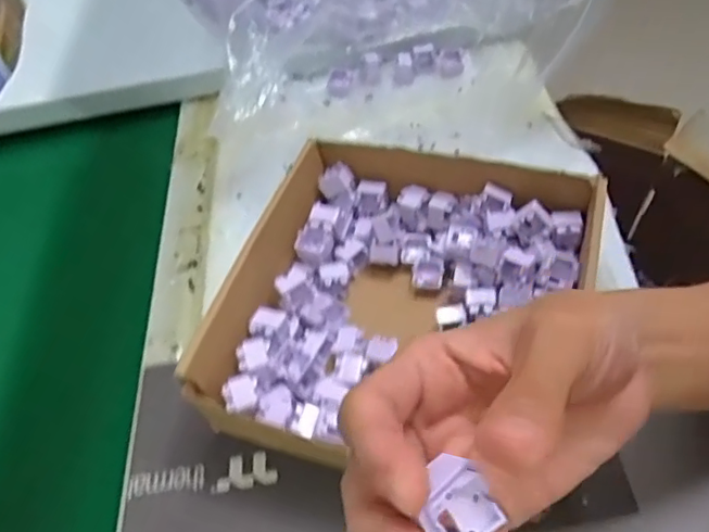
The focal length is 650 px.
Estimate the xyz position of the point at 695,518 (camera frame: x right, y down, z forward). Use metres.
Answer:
(0.177, 0.131, 0.322)

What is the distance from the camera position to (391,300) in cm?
45.1

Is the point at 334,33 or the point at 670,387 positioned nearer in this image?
the point at 670,387

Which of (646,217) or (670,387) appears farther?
(646,217)

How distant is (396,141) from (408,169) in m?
0.113

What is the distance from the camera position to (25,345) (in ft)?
1.923

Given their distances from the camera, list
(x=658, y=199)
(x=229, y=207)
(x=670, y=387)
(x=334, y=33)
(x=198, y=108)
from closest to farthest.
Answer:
1. (x=670, y=387)
2. (x=229, y=207)
3. (x=334, y=33)
4. (x=198, y=108)
5. (x=658, y=199)

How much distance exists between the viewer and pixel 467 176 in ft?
1.422

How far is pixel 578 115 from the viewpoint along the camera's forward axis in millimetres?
901

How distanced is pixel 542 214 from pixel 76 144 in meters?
0.451

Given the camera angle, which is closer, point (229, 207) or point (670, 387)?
point (670, 387)

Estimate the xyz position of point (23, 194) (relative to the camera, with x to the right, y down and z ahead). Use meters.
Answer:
(-0.294, -0.064, 0.612)

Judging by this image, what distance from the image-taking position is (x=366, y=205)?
1.535 ft

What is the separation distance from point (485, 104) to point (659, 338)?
1.171 feet

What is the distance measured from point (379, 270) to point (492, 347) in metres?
0.247

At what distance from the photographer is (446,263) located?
43.6cm

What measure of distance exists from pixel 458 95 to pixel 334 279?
0.793 ft

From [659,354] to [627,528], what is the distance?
13.1 cm

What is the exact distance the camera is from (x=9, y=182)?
604 mm

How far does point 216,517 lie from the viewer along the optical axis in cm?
37.7

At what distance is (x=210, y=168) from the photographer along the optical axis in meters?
0.568

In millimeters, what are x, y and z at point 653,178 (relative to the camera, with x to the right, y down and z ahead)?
(478, -140, 992)

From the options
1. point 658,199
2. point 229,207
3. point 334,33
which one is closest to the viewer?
point 229,207
